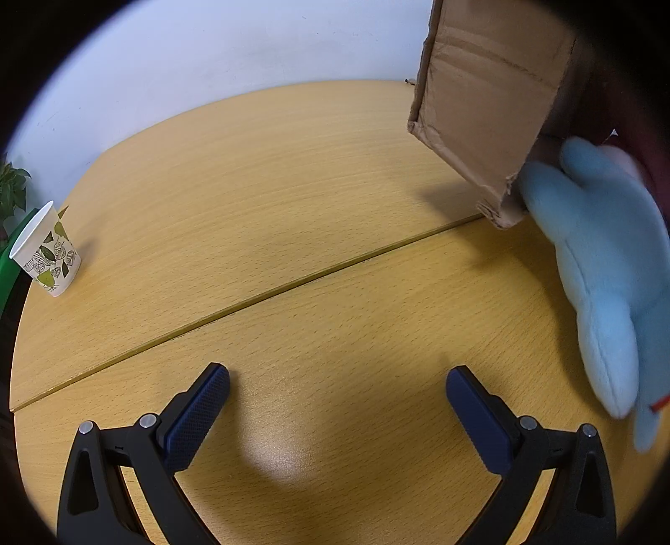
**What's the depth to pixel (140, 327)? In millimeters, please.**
142 mm

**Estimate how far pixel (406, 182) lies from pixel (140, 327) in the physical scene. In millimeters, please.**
260 mm

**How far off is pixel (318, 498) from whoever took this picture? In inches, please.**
3.8 in

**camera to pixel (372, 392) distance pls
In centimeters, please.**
13.0 cm

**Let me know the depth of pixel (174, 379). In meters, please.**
0.127 m

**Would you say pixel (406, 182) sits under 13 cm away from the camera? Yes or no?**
No

